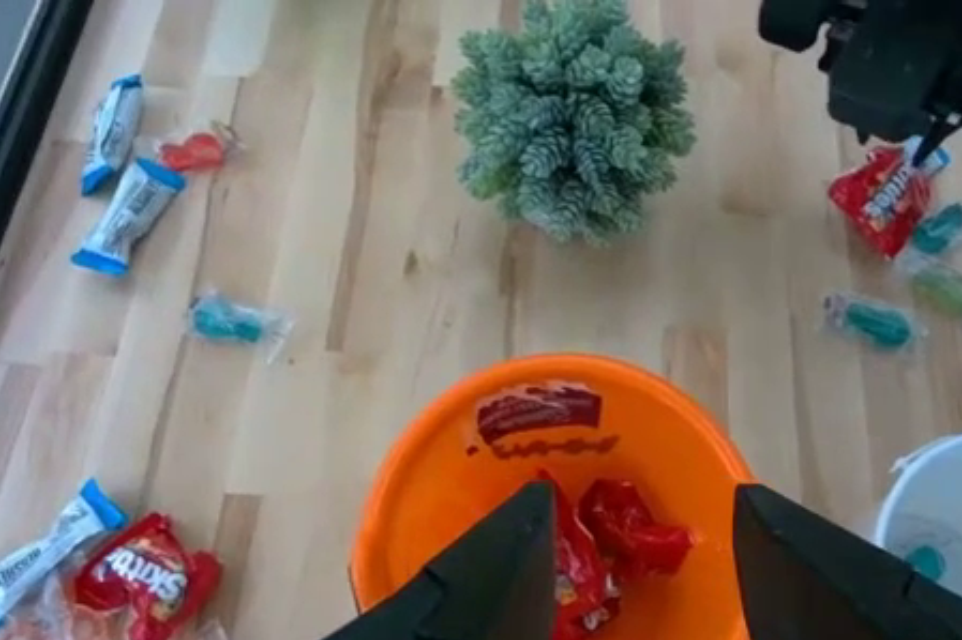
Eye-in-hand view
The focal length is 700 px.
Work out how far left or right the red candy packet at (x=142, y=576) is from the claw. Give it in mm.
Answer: Roughly 247 millimeters to the left for the red candy packet at (x=142, y=576).
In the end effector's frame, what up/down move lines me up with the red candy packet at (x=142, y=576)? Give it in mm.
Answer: The up/down move of the end effector in its own frame that lines it up with the red candy packet at (x=142, y=576) is 163 millimeters down.
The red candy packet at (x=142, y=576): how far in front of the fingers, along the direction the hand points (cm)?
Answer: 21.4 centimeters.
